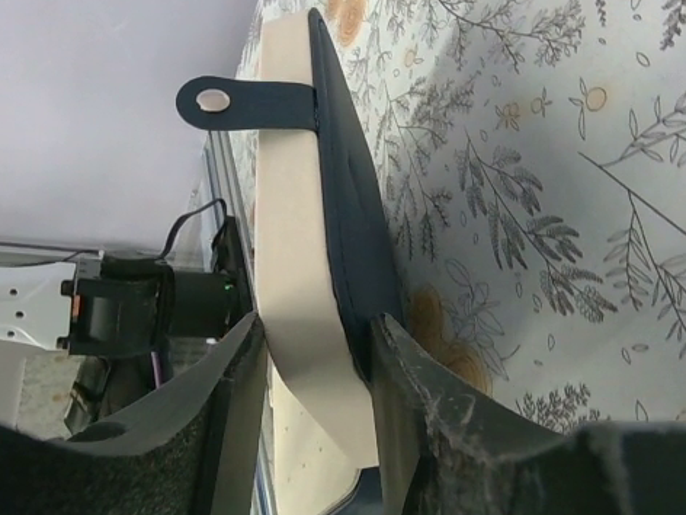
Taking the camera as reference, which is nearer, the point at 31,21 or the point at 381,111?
the point at 381,111

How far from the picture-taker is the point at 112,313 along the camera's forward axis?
1.493ft

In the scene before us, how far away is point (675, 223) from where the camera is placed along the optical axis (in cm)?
16.7

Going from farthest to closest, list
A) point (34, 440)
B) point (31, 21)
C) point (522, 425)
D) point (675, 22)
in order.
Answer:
point (31, 21) → point (675, 22) → point (522, 425) → point (34, 440)

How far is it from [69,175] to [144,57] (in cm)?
20.2

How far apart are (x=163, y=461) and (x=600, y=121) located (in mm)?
187

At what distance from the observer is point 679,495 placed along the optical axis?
3.3cm

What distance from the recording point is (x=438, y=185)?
27.4 centimetres

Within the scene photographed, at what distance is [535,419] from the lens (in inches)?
8.13

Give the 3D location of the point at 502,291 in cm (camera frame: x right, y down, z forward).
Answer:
(6.3, 1.3, 22.8)

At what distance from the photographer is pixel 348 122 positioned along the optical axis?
203 millimetres

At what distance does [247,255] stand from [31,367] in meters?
2.27

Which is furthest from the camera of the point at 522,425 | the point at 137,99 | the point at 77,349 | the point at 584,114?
the point at 137,99

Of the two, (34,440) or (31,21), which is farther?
(31,21)

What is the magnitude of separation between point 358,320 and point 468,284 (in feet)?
0.36

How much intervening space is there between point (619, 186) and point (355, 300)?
98mm

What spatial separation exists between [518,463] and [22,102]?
29.56 inches

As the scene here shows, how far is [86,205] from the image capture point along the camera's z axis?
781mm

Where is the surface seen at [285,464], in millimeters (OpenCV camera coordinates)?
(-28, 100, 274)

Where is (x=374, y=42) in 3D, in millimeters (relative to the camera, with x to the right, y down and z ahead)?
(19, -132, 348)

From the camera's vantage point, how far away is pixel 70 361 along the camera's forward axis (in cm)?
242.6

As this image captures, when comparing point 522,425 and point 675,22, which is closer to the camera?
point 522,425

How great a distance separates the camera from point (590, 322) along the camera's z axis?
18.9cm
